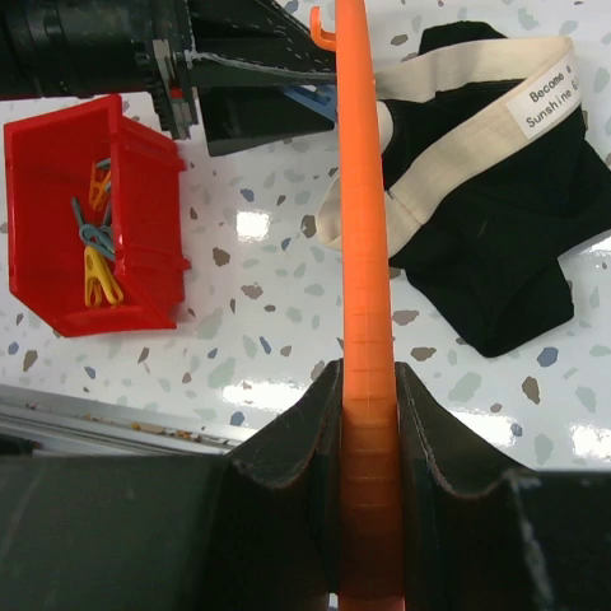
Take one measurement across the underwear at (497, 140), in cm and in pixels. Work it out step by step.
Real size ≈ 22.3 cm
Edges: (488, 26), (515, 347)
Size in pixels = √((515 - 488)² + (347 - 26)²) = 322 px
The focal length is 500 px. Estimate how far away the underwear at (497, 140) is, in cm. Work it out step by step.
Depth = focal length · real size / size in pixels = 500 · 22.3 / 322 = 34.6 cm
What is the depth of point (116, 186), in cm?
37.0
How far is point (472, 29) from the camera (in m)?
0.346
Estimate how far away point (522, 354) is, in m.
0.359
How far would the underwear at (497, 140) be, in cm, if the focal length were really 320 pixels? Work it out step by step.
Depth = focal length · real size / size in pixels = 320 · 22.3 / 322 = 22.2 cm
